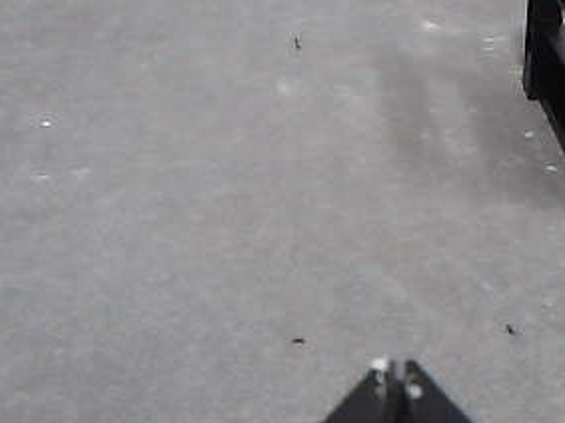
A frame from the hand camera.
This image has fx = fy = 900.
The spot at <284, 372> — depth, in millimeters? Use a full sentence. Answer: The spot at <284, 372> has a depth from the camera of 297 mm.
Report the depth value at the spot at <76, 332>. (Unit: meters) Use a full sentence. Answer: The spot at <76, 332> is at a depth of 0.324 m.
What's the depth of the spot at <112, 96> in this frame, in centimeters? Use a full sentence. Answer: The estimated depth of the spot at <112, 96> from the camera is 47.4 cm.
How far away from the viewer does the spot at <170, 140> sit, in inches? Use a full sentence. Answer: From the lens, the spot at <170, 140> is about 17.0 in away.
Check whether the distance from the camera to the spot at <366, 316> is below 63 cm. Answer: Yes.
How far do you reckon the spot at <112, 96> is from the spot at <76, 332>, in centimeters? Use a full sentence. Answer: As the crow flies, the spot at <112, 96> to the spot at <76, 332> is 18.1 cm.
